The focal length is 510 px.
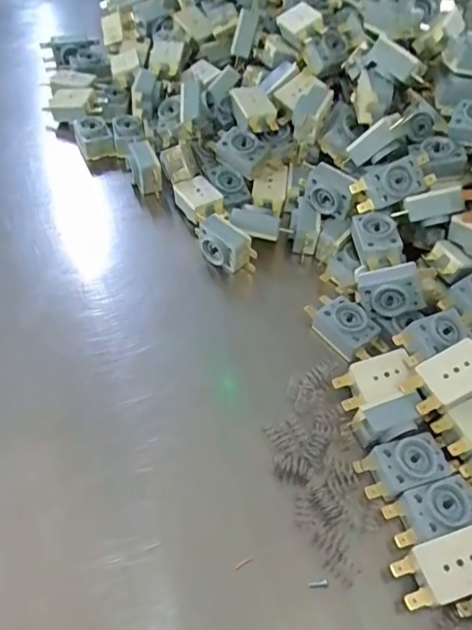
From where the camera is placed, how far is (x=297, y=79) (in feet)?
1.456

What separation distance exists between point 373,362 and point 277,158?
205mm

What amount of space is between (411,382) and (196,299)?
15.7 cm

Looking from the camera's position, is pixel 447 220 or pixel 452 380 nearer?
pixel 452 380

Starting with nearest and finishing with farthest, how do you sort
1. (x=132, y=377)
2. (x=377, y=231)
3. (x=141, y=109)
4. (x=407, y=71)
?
(x=132, y=377) < (x=377, y=231) < (x=407, y=71) < (x=141, y=109)

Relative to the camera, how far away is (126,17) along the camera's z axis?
620 millimetres

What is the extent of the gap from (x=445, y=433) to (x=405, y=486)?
43 mm

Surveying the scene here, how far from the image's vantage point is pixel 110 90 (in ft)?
1.679

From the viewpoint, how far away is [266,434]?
0.300 meters

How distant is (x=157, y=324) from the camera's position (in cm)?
34.7

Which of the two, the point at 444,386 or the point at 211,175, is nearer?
the point at 444,386

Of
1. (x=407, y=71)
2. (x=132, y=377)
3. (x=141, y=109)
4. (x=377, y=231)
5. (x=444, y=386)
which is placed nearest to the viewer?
(x=444, y=386)

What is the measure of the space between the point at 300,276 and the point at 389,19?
222 mm

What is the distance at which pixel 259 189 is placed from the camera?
422 mm

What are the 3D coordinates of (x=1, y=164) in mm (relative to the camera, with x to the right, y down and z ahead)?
(-250, -160, 543)

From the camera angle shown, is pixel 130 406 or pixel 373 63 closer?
pixel 130 406

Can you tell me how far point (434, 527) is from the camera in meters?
0.261

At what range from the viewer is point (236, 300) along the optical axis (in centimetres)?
37.1

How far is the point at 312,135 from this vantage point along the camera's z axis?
1.309ft

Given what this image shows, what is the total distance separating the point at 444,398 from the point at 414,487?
0.052 meters

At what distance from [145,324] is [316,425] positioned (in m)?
0.132

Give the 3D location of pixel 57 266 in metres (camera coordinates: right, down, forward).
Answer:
(-0.131, -0.036, 0.375)

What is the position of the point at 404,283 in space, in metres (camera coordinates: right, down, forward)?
(0.107, -0.020, 0.325)
